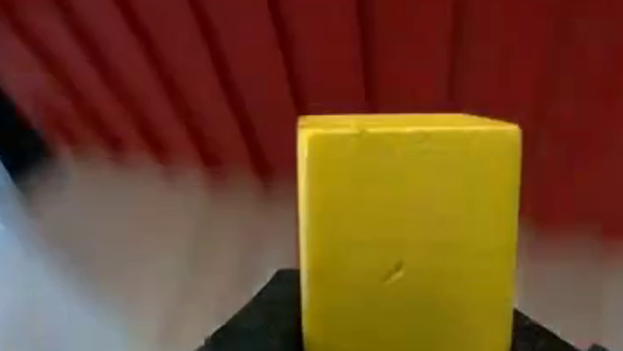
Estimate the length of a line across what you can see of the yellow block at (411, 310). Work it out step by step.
Actual span ≈ 2.9 cm
Edges: (304, 310), (512, 310)
Span in the image = 512 − 304 = 208 px
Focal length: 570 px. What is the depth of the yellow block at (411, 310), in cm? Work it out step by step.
Depth = focal length × actual span / span in the image = 570 × 2.9 / 208 = 7.9 cm
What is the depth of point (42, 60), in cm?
26.3
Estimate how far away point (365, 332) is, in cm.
7.9
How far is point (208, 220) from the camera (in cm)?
32.9
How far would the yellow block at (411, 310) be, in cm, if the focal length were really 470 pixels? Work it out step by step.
Depth = focal length × actual span / span in the image = 470 × 2.9 / 208 = 6.6 cm
